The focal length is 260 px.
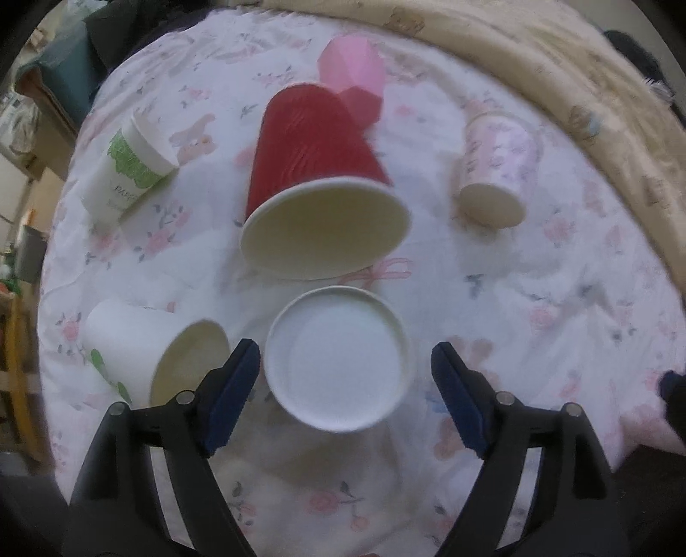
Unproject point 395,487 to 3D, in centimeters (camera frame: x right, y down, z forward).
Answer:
(3.1, 13.1, 12.1)

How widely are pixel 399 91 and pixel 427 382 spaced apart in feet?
0.92

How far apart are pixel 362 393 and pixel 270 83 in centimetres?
31.1

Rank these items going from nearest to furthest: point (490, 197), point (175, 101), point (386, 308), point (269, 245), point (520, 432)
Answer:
point (520, 432) < point (386, 308) < point (269, 245) < point (490, 197) < point (175, 101)

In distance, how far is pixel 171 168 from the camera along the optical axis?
0.17 metres

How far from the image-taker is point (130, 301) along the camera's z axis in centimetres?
15.3

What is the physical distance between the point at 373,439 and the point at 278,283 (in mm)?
114

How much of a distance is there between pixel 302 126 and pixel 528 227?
190mm

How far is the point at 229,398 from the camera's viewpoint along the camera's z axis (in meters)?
0.08

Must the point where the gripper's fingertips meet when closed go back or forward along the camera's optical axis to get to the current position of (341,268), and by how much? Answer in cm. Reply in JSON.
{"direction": "forward", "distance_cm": 3.1}

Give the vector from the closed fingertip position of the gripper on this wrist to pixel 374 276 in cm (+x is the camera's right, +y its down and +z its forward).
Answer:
(2.0, -3.4, 3.7)

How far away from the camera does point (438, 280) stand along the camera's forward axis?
16.7 cm

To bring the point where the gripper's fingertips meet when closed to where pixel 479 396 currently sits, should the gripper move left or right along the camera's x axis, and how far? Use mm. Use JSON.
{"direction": "right", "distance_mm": 45}

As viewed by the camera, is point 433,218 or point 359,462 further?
point 433,218

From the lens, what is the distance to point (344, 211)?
0.373 feet

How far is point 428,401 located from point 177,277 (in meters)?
0.19

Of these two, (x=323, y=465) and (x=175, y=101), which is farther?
(x=175, y=101)

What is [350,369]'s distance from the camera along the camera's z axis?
0.09 m

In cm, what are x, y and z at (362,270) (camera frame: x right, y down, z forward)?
(1.2, -0.3, 16.9)

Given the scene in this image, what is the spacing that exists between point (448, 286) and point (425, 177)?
0.296 ft

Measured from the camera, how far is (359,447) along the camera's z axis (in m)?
0.13

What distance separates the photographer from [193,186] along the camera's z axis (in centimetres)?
18.6

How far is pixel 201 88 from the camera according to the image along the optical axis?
0.747 ft

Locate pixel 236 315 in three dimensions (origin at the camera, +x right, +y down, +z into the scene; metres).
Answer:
(-0.069, 0.026, 0.157)

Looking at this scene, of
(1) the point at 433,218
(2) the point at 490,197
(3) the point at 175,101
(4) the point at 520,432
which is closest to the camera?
(4) the point at 520,432

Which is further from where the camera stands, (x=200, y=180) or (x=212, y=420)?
(x=200, y=180)

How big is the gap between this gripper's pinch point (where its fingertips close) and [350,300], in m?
0.04
